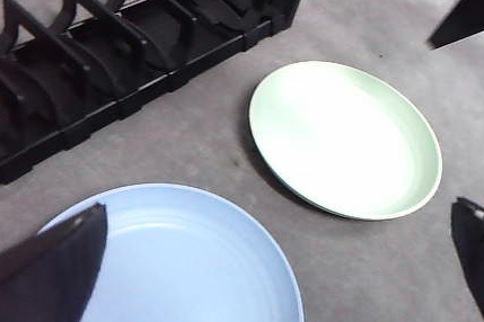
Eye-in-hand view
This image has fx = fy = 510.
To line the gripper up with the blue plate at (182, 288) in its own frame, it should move 72 millimeters left and 181 millimeters down.
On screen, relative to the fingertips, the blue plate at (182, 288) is lower.
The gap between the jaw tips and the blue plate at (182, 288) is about 274 millimeters.
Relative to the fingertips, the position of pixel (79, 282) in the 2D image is lower.
